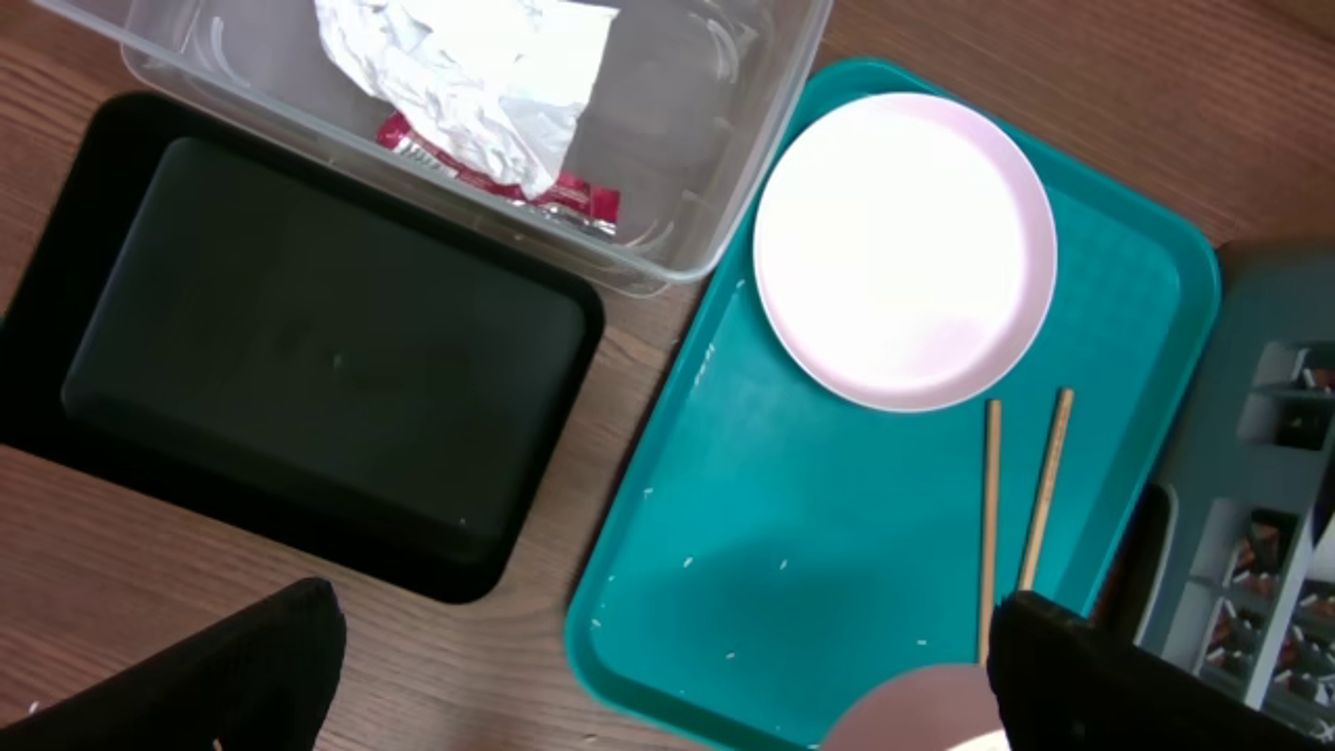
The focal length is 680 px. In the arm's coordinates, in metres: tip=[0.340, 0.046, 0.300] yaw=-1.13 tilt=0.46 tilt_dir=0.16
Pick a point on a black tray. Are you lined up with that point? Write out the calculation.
Black tray: at (295, 378)
Spot straight below the gripper: (595, 428)
Gap right in the image ~ -0.167 m
Gap up in the image ~ 0.028 m
Image right, in the arm's axes = (cos(yaw), sin(yaw)) = (cos(-1.13), sin(-1.13)) = (0.427, -0.904)
Image up, in the arm's axes = (-sin(yaw), cos(yaw)) = (0.904, 0.427)
Move = gap right * image right + gap up * image up = -0.167 * (0.427, -0.904) + 0.028 * (0.904, 0.427) = (-0.046, 0.163) m
Target = tip + move = (0.340, 0.046) + (-0.046, 0.163) = (0.294, 0.209) m
Length of the move = sqrt((-0.046)**2 + 0.163**2) = 0.169 m
Lined up (within 0.02 m)? 0.169 >= 0.02, so no
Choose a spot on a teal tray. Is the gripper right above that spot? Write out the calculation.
Teal tray: at (781, 583)
Spot straight below the gripper: (595, 428)
Gap right in the image ~ 0.114 m
Gap up in the image ~ -0.094 m
Image right, in the arm's axes = (cos(yaw), sin(yaw)) = (cos(-1.13), sin(-1.13)) = (0.427, -0.904)
Image up, in the arm's axes = (-sin(yaw), cos(yaw)) = (0.904, 0.427)
Move = gap right * image right + gap up * image up = 0.114 * (0.427, -0.904) + (-0.094) * (0.904, 0.427) = (-0.036, -0.143) m
Target = tip + move = (0.340, 0.046) + (-0.036, -0.143) = (0.304, -0.097) m
Length of the move = sqrt((-0.036)**2 + (-0.143)**2) = 0.147 m
Lined up (within 0.02 m)? 0.147 >= 0.02, so no
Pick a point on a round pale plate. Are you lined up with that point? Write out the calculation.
Round pale plate: at (906, 232)
Spot straight below the gripper: (595, 428)
Gap right in the image ~ 0.187 m
Gap up in the image ~ 0.121 m
Image right, in the arm's axes = (cos(yaw), sin(yaw)) = (cos(-1.13), sin(-1.13)) = (0.427, -0.904)
Image up, in the arm's axes = (-sin(yaw), cos(yaw)) = (0.904, 0.427)
Move = gap right * image right + gap up * image up = 0.187 * (0.427, -0.904) + 0.121 * (0.904, 0.427) = (0.189, -0.117) m
Target = tip + move = (0.340, 0.046) + (0.189, -0.117) = (0.529, -0.071) m
Length of the move = sqrt(0.189**2 + (-0.117)**2) = 0.222 m
Lined up (within 0.02 m)? 0.222 >= 0.02, so no
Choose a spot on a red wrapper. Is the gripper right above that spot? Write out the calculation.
Red wrapper: at (576, 201)
Spot straight below the gripper: (595, 428)
Gap right in the image ~ -0.012 m
Gap up in the image ~ 0.122 m
Image right, in the arm's axes = (cos(yaw), sin(yaw)) = (cos(-1.13), sin(-1.13)) = (0.427, -0.904)
Image up, in the arm's axes = (-sin(yaw), cos(yaw)) = (0.904, 0.427)
Move = gap right * image right + gap up * image up = -0.012 * (0.427, -0.904) + 0.122 * (0.904, 0.427) = (0.105, 0.063) m
Target = tip + move = (0.340, 0.046) + (0.105, 0.063) = (0.445, 0.109) m
Length of the move = sqrt(0.105**2 + 0.063**2) = 0.122 m
Lined up (within 0.02 m)? 0.122 >= 0.02, so no
